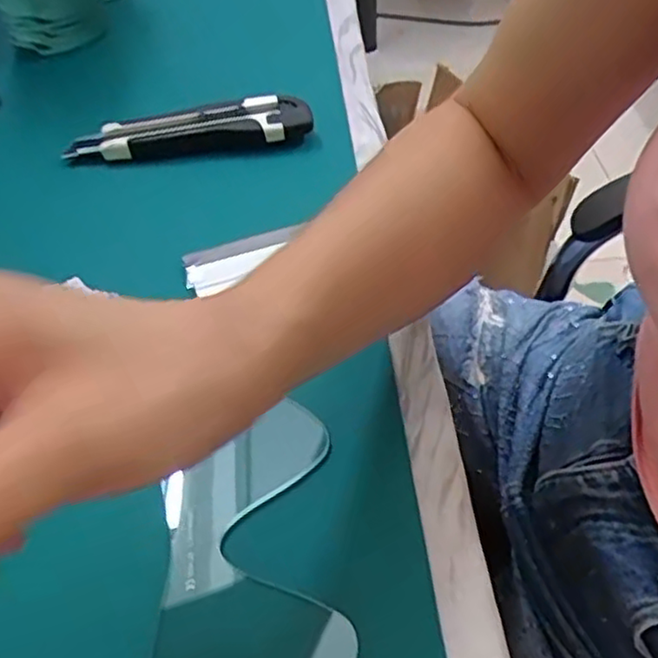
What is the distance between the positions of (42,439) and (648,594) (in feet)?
0.985

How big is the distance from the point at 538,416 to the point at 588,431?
0.242 ft

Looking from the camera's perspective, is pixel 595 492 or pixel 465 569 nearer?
pixel 465 569

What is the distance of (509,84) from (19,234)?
40.6cm

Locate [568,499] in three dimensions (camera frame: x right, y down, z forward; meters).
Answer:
(0.129, 0.092, 0.376)

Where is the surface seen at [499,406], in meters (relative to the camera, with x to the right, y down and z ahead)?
(0.124, 0.056, 0.504)

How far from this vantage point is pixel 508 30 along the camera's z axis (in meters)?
0.300

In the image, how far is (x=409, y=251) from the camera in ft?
0.903

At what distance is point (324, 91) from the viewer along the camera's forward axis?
123.3cm

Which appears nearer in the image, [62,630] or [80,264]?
[62,630]

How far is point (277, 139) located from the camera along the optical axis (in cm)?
47.5

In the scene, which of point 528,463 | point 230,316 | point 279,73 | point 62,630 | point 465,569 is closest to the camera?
point 230,316

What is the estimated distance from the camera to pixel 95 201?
1.720 feet

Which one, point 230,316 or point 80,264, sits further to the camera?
point 80,264

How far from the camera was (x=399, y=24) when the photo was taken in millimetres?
2441

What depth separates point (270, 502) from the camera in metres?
0.306

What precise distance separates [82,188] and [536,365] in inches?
13.95

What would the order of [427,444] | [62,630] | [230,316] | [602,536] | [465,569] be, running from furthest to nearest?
[602,536]
[427,444]
[465,569]
[62,630]
[230,316]

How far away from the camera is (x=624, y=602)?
1.111 ft

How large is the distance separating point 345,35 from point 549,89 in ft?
1.053

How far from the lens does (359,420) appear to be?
32.8 cm

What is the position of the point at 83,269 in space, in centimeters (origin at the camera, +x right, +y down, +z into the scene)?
(-21.5, -5.2, 61.0)
